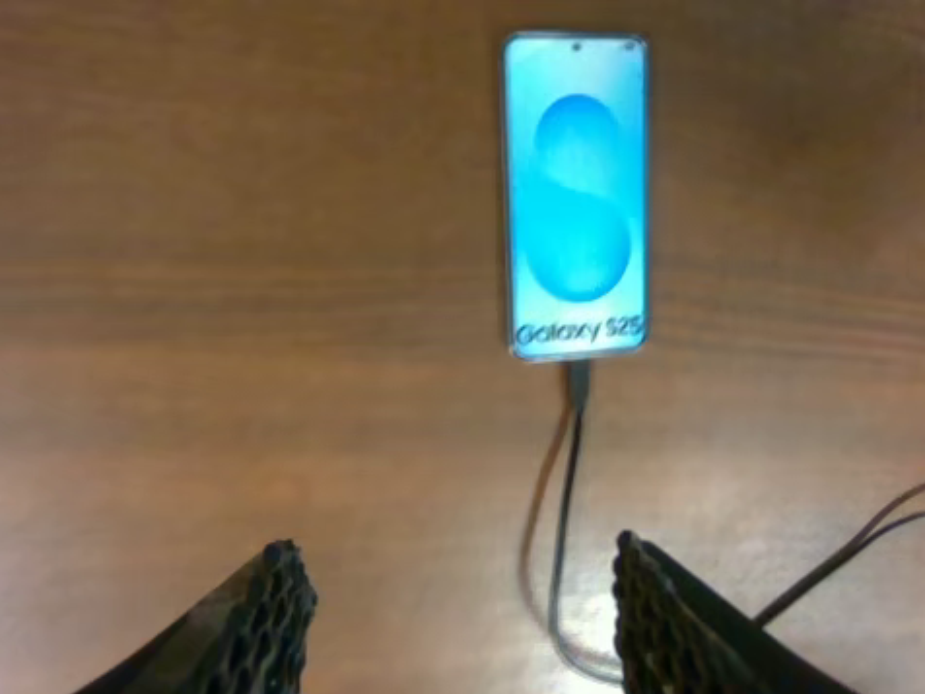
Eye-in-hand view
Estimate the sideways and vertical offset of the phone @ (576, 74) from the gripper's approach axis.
4.9 centimetres to the right and 5.9 centimetres up
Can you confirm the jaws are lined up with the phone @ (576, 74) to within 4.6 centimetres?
No
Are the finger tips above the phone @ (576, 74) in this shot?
No
